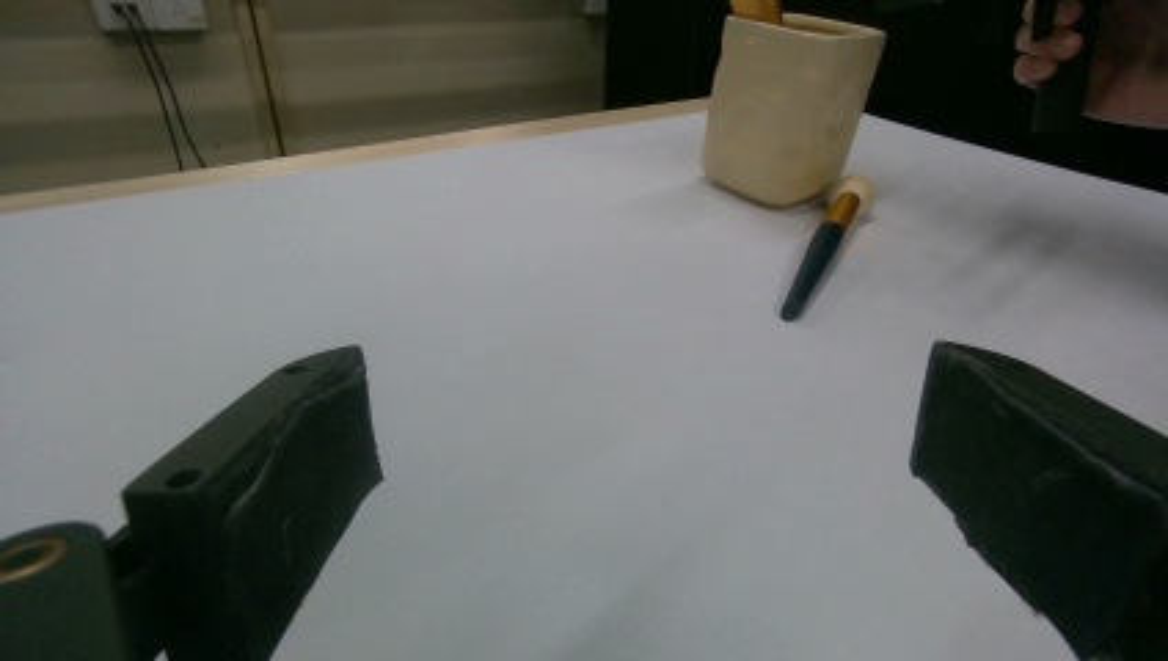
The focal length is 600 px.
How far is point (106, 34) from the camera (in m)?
1.080
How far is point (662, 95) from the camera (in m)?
1.373
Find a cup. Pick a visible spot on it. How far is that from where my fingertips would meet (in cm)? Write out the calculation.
Where the fingertips would meet: at (635, 370), depth ≈ 11.4 cm
Cup: at (789, 106), depth ≈ 36.3 cm
Forward = object depth − fingertip depth = 36.3 − 11.4 = 24.9 cm
Right of the fingertips ≈ 11.5 cm
Down from the fingertips ≈ -14.5 cm
Distance = √(forward² + right² + down²) = √(24.9² + 11.5² + (-14.5)²) = 31.0 cm
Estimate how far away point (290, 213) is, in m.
0.342
